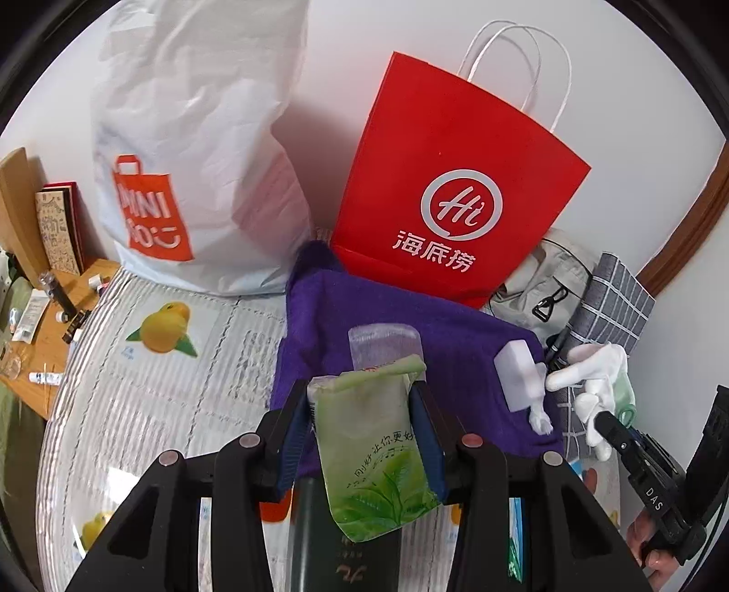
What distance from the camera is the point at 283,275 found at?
292mm

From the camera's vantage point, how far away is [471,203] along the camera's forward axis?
0.24m

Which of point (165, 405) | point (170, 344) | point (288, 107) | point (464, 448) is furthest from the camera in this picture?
point (288, 107)

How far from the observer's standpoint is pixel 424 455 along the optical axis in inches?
3.39

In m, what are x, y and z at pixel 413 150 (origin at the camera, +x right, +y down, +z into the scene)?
(0.046, -0.145, 0.212)

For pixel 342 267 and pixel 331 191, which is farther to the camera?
pixel 331 191

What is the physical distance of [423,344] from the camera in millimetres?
330

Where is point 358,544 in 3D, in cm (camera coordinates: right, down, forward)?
(-0.1, 15.6, 14.5)

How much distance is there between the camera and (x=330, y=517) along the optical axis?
0.501ft

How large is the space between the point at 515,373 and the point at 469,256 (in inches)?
6.01

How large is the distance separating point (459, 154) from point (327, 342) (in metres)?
0.22

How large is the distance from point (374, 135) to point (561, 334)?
376 mm

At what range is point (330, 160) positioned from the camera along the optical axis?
1.065ft

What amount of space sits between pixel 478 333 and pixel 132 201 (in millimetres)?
414

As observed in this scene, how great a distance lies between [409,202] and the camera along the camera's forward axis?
0.26 metres

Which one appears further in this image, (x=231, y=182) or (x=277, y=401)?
(x=277, y=401)

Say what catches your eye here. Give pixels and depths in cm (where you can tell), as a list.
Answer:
- fruit-print mat (158,341): 23.4 cm
- white foam block (518,372): 29.6 cm
- green tissue pack (370,451): 10.1 cm
- white plastic Miniso bag (192,136): 12.3 cm
- purple towel (456,338): 35.1 cm
- cluttered wooden shelf (41,310)

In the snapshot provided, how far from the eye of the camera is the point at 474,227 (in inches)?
10.51
